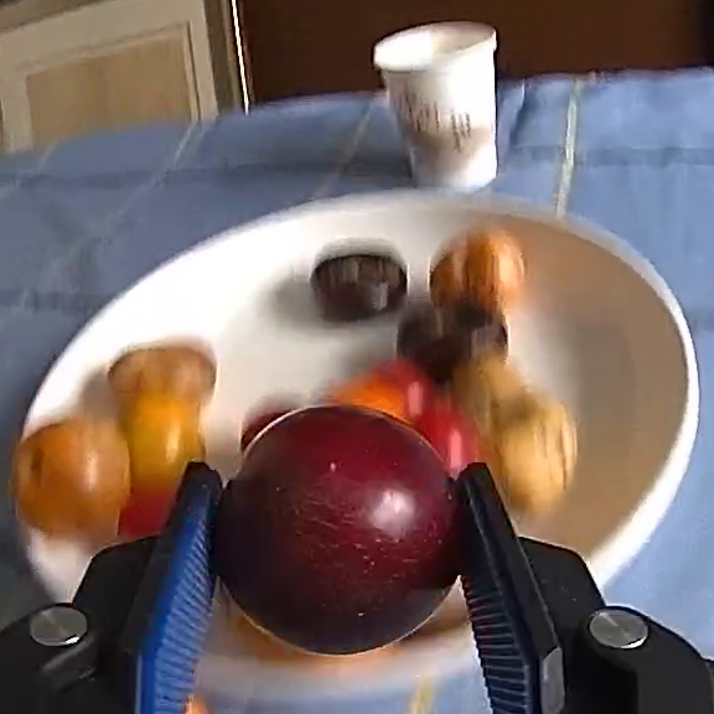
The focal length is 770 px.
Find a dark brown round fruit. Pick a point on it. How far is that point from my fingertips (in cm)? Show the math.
Where the fingertips would meet: pixel (345, 502), depth ≈ 12.9 cm
Dark brown round fruit: pixel (440, 337), depth ≈ 29.1 cm
Forward = object depth - fingertip depth = 29.1 - 12.9 = 16.2 cm
Right of the fingertips ≈ 3.8 cm
Down from the fingertips ≈ -1.9 cm
Straight-line distance = √(forward² + right² + down²) = √(16.2² + 3.8² + (-1.9)²) = 16.7 cm
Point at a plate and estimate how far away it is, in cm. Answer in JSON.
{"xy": [598, 332], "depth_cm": 29.4}
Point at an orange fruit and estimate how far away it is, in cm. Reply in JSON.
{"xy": [164, 428], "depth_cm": 26.6}
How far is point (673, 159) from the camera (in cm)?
43.0
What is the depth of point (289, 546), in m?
0.100
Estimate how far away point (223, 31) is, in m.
1.291
